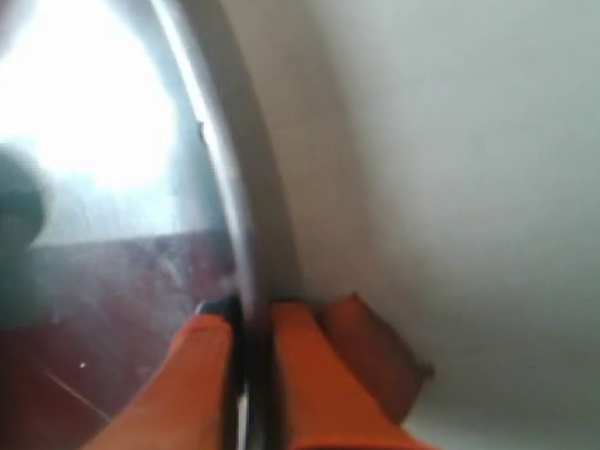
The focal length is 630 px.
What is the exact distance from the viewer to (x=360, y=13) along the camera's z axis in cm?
9.8

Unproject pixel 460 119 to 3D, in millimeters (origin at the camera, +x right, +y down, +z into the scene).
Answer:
(24, -16, 97)

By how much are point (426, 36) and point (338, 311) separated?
0.051m

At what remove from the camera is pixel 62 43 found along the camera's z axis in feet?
0.405

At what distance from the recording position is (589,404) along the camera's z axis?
105 mm

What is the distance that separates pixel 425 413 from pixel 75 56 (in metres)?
0.095

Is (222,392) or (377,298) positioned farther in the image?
(377,298)

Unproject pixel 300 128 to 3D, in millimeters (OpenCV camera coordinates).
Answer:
(0, -17, 109)

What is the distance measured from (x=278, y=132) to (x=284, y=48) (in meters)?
0.015

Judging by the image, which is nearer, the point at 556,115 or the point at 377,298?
the point at 556,115

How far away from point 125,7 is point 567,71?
2.97 inches

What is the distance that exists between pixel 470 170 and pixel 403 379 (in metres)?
0.040

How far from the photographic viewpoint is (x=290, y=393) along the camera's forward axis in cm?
8.6

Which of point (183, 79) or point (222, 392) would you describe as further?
point (183, 79)

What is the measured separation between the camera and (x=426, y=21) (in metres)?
0.094

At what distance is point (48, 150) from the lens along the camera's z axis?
5.33 inches

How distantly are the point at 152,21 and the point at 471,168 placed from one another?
0.202 ft

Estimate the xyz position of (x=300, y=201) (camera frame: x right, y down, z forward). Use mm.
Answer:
(0, -4, 114)

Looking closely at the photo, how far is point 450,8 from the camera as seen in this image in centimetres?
9.2

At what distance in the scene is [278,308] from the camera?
0.373ft

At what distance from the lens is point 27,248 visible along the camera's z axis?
0.486 ft
